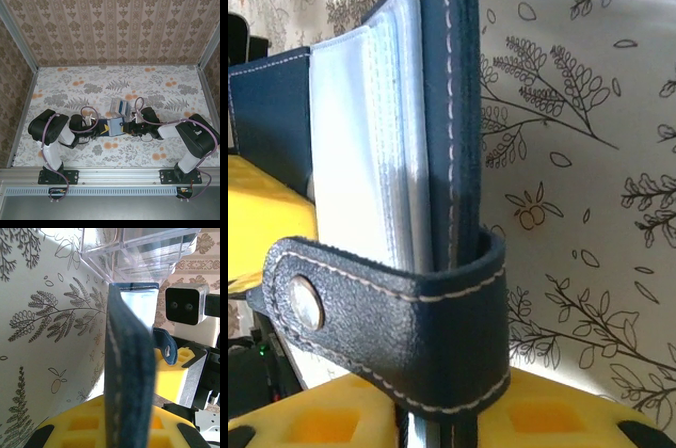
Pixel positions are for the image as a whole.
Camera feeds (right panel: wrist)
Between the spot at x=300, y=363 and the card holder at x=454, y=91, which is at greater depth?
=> The spot at x=300, y=363, by depth.
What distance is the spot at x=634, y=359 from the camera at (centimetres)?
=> It's 9.0 cm away.
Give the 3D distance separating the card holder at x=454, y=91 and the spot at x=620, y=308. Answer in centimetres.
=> About 5.8 cm apart.
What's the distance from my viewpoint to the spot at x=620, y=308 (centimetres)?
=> Its depth is about 9.1 cm.
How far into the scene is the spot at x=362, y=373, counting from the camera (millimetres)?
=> That's 65 mm.
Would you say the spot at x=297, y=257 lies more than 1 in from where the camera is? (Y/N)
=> Y.
